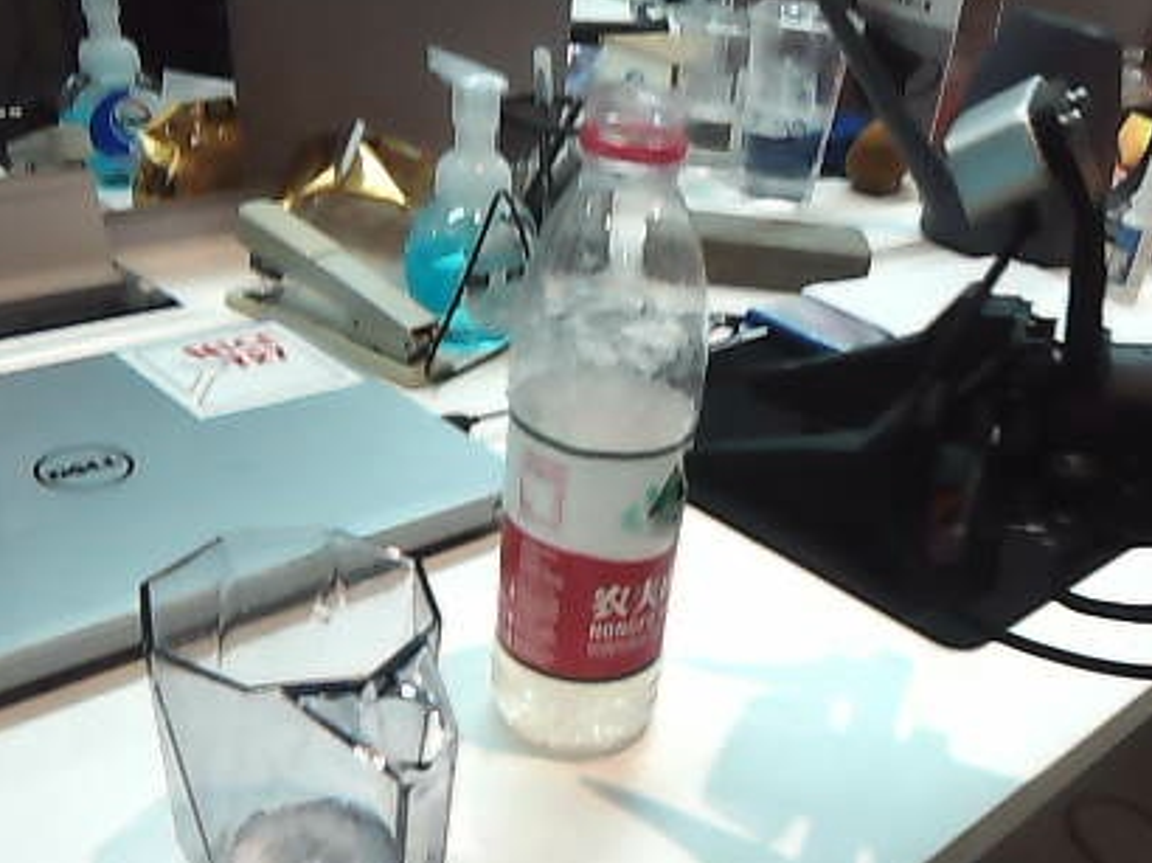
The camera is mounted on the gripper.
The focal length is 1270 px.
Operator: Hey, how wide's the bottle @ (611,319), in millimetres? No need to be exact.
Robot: 56mm, roughly.
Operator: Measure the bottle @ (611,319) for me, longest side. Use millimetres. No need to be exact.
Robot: It comes to about 222mm.
